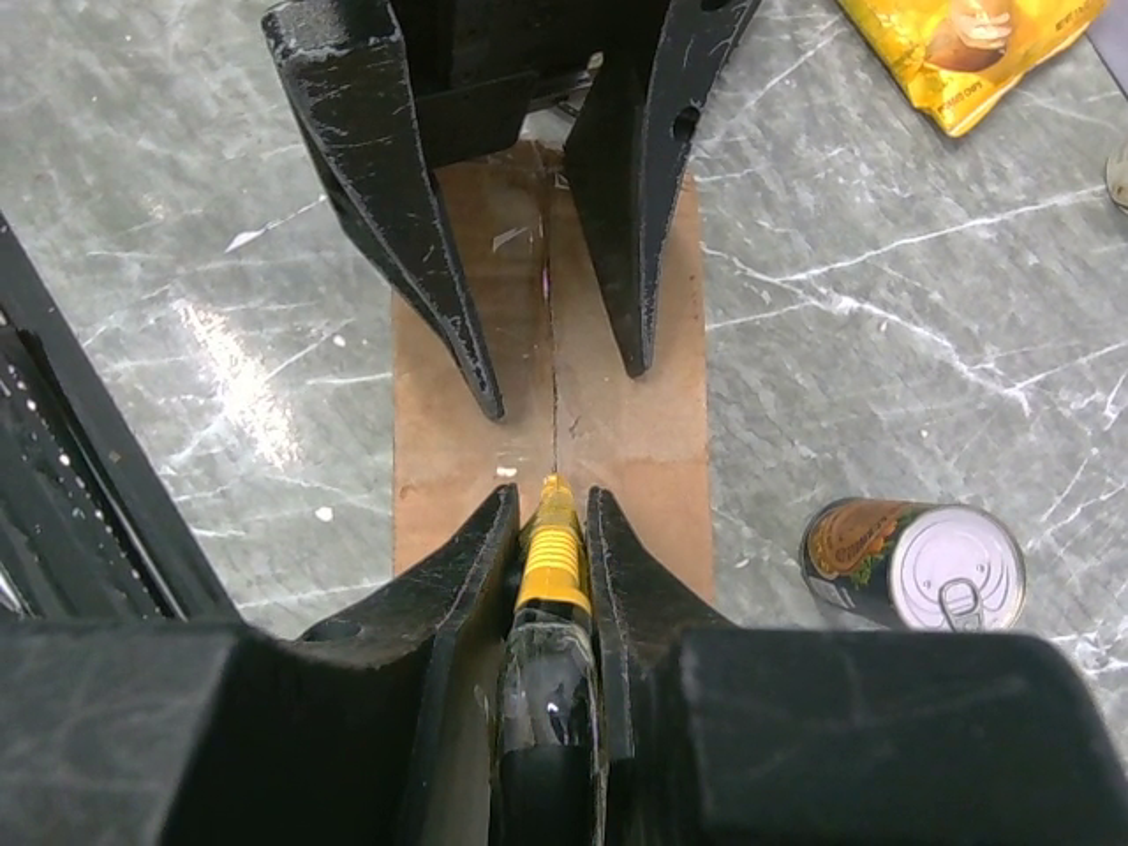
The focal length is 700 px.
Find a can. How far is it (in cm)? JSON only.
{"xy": [906, 564], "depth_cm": 34.6}
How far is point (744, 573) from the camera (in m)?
0.445
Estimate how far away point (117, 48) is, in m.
0.431
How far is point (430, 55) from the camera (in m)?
0.162
